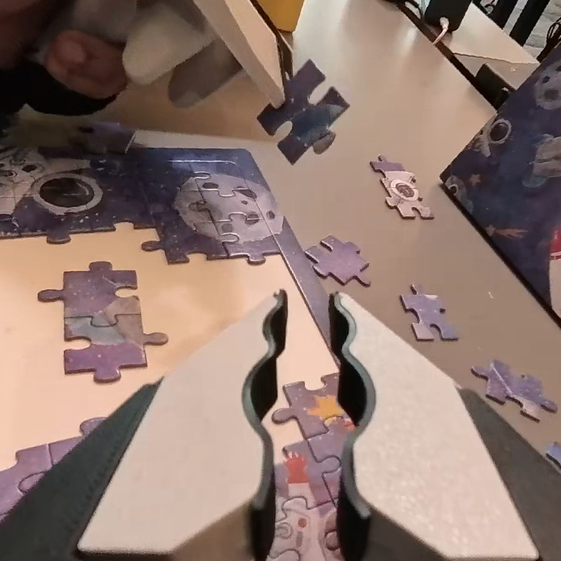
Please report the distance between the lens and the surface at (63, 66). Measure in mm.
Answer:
approximately 241 millimeters
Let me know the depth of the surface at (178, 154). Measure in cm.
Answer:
approximately 30.5 centimeters
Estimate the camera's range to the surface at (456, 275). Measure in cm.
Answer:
approximately 28.8 centimeters
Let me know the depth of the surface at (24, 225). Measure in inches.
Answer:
approximately 9.3 inches
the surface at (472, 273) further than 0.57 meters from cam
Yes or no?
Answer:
no
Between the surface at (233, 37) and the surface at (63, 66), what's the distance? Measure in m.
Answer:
approximately 0.100 meters
